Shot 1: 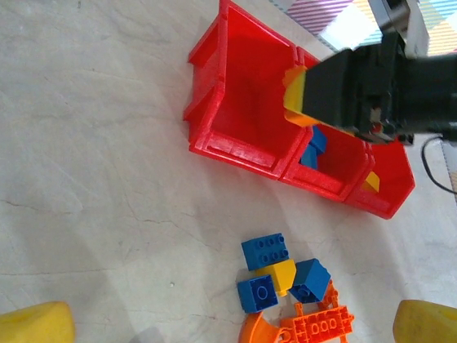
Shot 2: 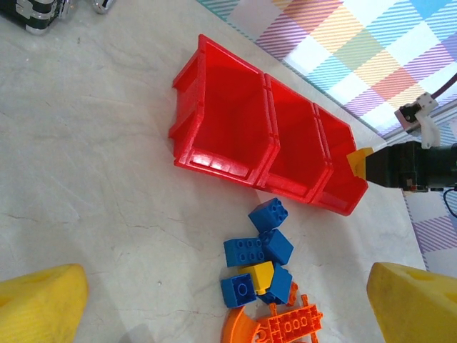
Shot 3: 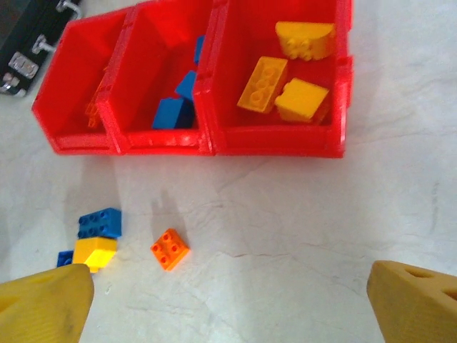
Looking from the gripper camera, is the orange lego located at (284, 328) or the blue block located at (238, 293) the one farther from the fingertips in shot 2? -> the orange lego
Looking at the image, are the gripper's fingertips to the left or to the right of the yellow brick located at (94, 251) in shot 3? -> right
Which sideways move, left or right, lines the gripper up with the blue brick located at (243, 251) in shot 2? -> right
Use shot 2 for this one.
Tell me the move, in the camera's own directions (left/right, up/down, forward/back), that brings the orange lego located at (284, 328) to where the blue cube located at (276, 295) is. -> left by 0.3 inches, up by 1.5 inches, forward by 0.3 inches
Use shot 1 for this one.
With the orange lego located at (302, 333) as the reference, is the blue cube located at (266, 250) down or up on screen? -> up
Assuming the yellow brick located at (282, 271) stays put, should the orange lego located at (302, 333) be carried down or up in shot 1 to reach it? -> up
